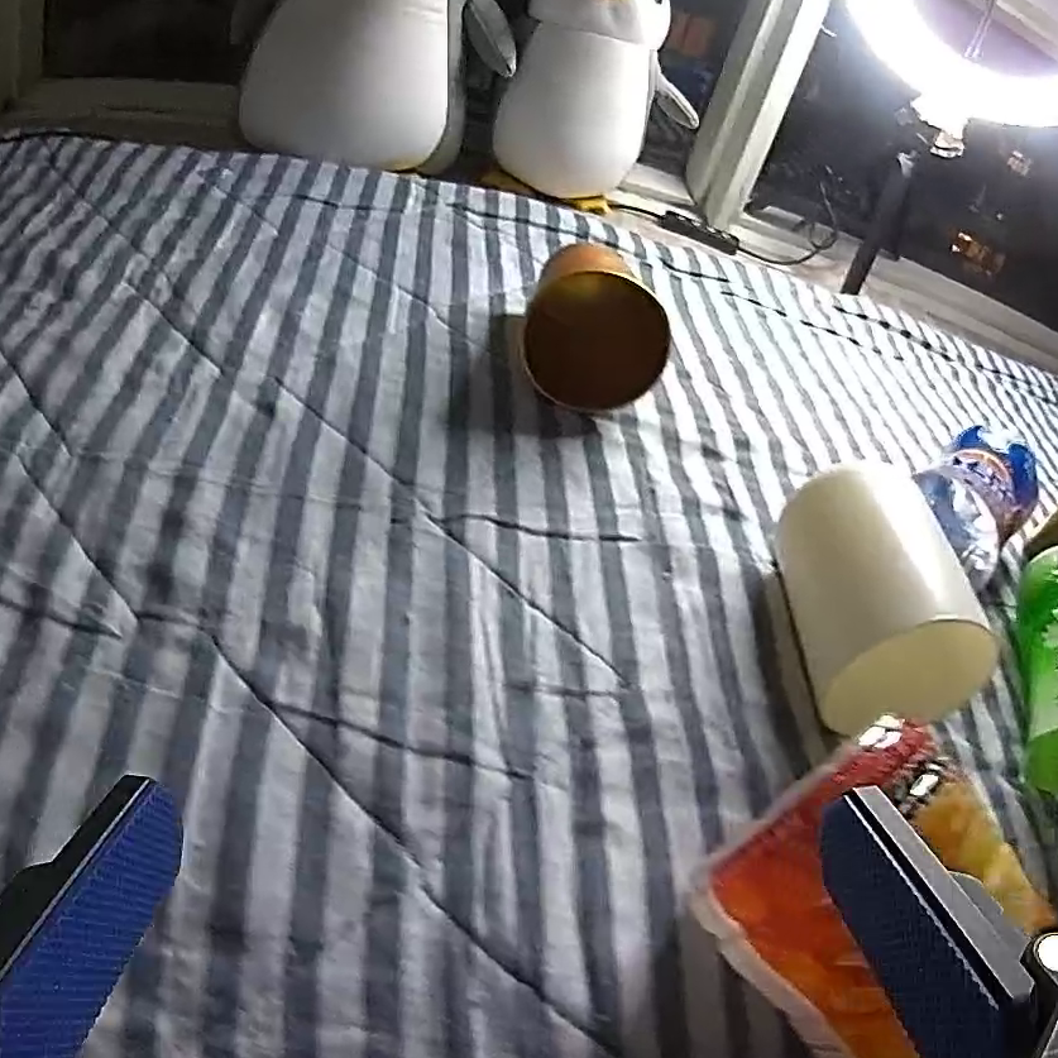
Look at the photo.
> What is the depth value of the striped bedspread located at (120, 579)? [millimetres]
255
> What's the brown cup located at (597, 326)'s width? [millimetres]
75
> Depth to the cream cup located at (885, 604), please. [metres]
0.254
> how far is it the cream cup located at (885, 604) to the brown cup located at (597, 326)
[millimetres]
192
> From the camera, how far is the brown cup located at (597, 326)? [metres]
0.364
